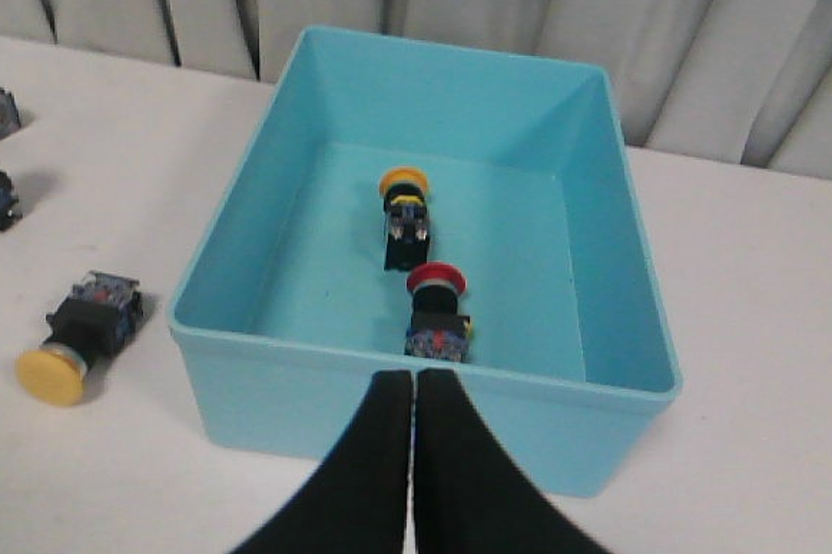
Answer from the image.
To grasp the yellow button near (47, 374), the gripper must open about four centimetres.
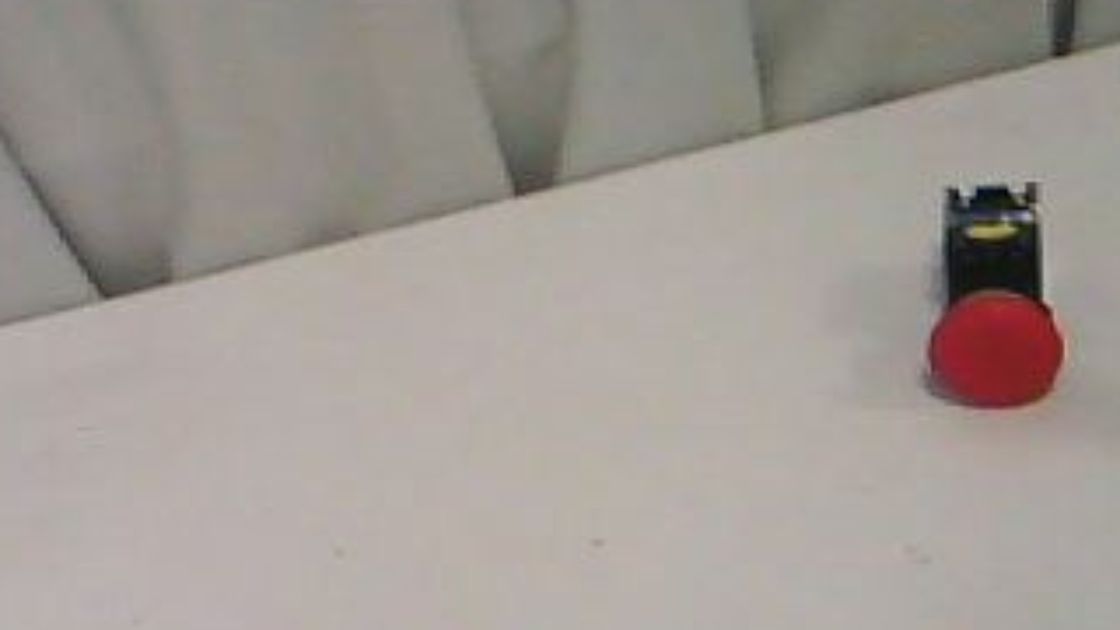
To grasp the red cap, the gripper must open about four centimetres.
